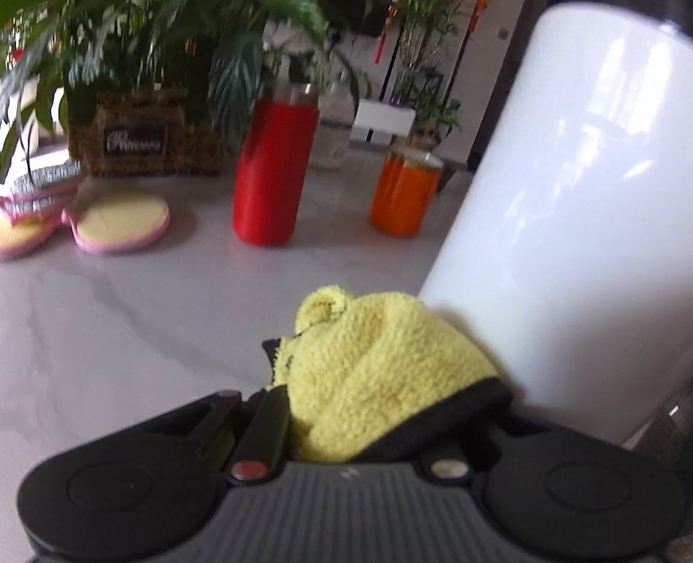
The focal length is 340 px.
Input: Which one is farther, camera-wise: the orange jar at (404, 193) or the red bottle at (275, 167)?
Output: the orange jar
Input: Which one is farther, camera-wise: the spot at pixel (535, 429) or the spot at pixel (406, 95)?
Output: the spot at pixel (406, 95)
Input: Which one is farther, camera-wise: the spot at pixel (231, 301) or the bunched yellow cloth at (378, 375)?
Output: the spot at pixel (231, 301)
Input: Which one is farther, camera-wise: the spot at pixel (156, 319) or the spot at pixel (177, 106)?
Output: the spot at pixel (177, 106)
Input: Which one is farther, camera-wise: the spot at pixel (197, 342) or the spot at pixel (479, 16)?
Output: the spot at pixel (479, 16)
